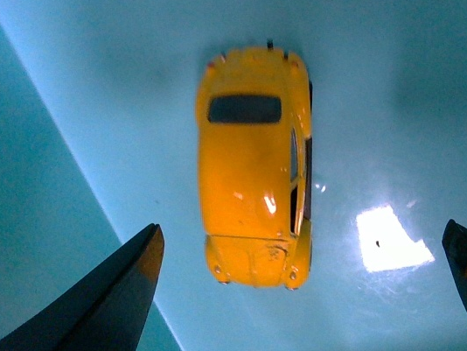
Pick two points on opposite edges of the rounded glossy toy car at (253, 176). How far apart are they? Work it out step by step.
Physical size: about 9.6 cm
Edges: (252, 47), (255, 286)
Size in the image = sqrt((255 - 252)^2 + (286 - 47)^2) = 239 px
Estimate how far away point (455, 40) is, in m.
0.134
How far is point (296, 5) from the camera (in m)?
0.139
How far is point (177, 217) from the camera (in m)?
0.176
